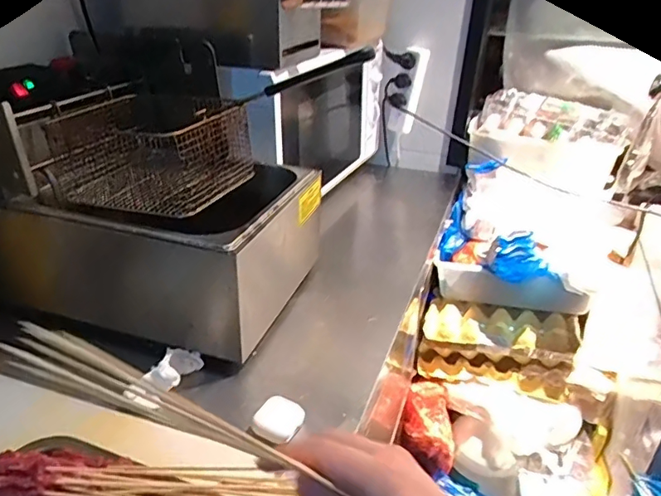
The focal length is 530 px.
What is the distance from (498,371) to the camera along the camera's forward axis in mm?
1012

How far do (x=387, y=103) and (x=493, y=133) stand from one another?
0.221 m

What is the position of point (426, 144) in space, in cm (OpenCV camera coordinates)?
(20.1, -21.6, 111.5)

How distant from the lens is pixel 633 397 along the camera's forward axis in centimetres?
96.2

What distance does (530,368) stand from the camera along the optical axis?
975 millimetres

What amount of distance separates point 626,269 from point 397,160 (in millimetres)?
493

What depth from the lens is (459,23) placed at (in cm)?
105.2

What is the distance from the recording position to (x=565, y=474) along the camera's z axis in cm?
94.5

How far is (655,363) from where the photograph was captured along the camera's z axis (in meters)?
0.941

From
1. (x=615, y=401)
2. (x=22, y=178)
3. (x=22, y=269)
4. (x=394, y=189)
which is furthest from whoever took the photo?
(x=394, y=189)

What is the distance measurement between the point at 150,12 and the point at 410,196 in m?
0.632

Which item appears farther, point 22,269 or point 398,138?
point 398,138

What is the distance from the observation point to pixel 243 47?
2.676 ft

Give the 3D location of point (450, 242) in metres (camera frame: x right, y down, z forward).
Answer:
(0.234, -0.011, 1.043)

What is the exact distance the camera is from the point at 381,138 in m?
1.163

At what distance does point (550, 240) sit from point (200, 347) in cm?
83.5

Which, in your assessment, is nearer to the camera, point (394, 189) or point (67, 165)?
point (67, 165)

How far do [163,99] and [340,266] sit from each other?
0.536 meters

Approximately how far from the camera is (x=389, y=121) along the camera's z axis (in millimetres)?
1131

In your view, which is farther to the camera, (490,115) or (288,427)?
(490,115)

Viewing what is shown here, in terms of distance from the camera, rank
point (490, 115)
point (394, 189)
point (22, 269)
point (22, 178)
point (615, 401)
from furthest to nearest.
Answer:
point (394, 189) > point (490, 115) > point (615, 401) > point (22, 269) > point (22, 178)

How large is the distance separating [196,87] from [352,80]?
0.406 m

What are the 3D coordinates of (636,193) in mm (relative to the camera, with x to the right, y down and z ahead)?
(558, -99, 991)
